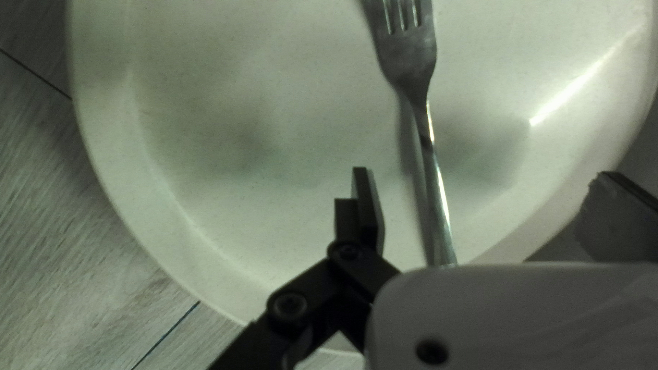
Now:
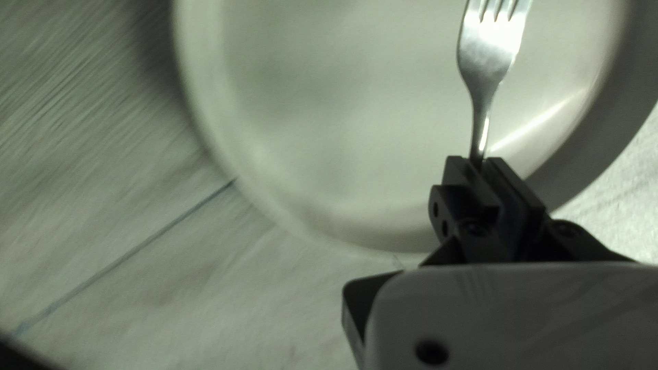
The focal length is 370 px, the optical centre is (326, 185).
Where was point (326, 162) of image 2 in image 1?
[313, 250]
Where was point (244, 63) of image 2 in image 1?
[188, 164]
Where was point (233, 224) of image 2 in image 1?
[225, 329]
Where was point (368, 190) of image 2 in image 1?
hidden
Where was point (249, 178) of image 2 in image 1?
[226, 285]
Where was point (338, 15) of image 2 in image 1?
[285, 88]
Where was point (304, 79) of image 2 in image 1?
[262, 167]
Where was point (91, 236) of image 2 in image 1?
[76, 364]
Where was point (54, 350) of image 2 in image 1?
out of view
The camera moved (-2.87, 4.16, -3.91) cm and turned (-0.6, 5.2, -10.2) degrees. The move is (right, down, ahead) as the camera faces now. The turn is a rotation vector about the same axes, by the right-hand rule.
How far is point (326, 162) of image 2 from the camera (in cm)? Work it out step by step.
In image 1: (313, 250)
Lens distortion: small
Corrected for the turn = (313, 250) rotated by (0.6, -5.2, 10.2) degrees = (268, 240)
Shift in y = 240 - 162 = 78 px
Pixels from centre = 240 - 185 = 55 px
Depth = (focal length * move down - pixels from centre * move ahead) / shift = (370 * 4.16 - 55 * (-3.91)) / 78 = (1539.2 - (-215.05)) / 78 = 1754.25 / 78 = 22.5 cm
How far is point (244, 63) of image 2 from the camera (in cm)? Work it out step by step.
In image 1: (188, 164)
Lens distortion: small
Corrected for the turn = (188, 164) rotated by (0.6, -5.2, 10.2) degrees = (155, 131)
Shift in x = 155 - 244 = -89 px
Pixels from centre = 155 - 326 = -171 px
Depth = (focal length * move right - pixels from centre * move ahead) / shift = (370 * (-2.87) - (-171) * (-3.91)) / (-89) = (-1061.9 - 668.61) / (-89) = -1730.51 / (-89) = 19.4 cm
